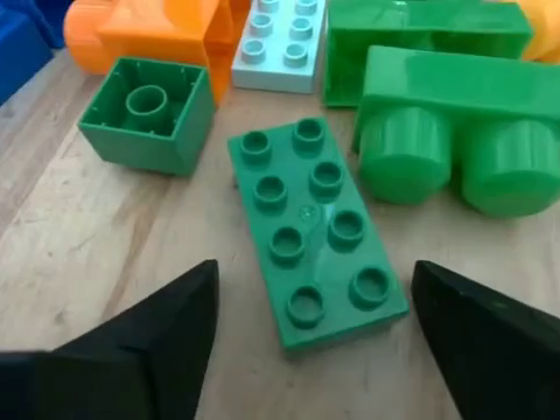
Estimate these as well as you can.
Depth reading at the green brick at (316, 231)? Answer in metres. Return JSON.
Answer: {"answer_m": 0.102}
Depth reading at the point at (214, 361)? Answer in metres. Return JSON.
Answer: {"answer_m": 0.104}
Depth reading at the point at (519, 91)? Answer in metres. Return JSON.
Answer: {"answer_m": 0.104}
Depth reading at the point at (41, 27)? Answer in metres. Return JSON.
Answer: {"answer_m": 0.155}
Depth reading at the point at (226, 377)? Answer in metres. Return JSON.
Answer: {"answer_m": 0.101}
